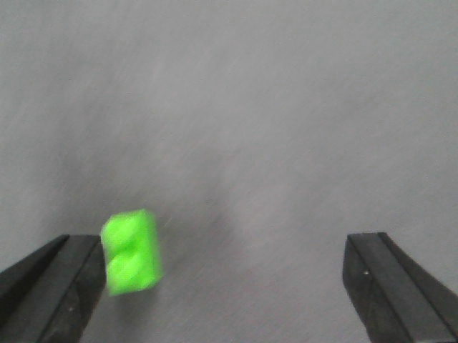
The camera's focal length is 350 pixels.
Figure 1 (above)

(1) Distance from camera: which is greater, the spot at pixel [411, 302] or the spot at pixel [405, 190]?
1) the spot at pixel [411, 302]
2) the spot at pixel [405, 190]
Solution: 2
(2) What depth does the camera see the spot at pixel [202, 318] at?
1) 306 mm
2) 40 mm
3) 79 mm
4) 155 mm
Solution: 1
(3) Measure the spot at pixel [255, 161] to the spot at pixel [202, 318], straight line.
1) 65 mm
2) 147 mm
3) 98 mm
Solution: 2
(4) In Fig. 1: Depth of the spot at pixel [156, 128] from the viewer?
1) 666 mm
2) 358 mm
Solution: 2
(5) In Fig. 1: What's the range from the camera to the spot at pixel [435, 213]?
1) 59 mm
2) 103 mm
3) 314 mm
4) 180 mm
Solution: 3
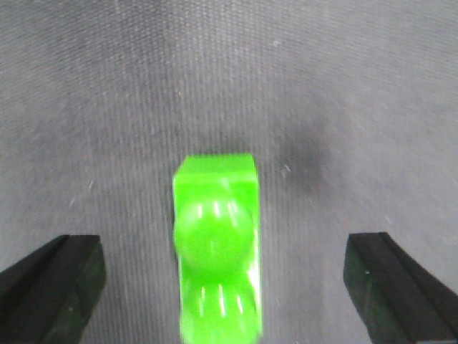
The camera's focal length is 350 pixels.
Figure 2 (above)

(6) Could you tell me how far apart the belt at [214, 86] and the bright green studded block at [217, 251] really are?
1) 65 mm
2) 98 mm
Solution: 1
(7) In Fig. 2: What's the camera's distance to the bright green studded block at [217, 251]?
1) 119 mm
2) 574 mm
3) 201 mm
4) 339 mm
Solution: 1
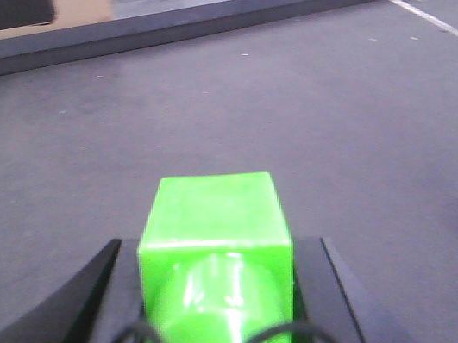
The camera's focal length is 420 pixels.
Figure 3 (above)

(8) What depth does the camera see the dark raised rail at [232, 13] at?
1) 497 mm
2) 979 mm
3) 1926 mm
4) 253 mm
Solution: 2
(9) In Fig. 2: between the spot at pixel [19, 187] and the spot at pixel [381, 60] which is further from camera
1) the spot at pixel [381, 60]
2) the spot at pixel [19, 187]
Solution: 2
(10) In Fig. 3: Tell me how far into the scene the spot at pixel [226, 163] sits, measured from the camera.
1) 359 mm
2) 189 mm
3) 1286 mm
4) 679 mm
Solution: 4
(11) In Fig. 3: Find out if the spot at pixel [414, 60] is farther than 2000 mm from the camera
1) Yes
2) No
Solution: 2
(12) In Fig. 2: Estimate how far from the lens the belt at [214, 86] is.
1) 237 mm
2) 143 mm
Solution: 2
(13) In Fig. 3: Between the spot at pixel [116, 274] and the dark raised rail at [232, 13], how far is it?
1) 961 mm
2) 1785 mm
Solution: 1
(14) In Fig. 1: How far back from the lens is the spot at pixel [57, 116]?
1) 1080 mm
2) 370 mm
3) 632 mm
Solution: 2
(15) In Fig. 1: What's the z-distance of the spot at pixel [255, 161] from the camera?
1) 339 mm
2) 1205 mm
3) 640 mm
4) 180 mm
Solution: 1
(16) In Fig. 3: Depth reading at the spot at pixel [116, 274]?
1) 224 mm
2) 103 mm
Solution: 2
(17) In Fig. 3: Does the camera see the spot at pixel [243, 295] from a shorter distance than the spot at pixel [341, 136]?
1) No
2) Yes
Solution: 2
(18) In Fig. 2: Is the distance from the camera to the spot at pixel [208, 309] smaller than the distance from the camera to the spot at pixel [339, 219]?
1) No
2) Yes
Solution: 2
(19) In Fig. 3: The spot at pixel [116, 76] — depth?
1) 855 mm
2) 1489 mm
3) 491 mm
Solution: 1
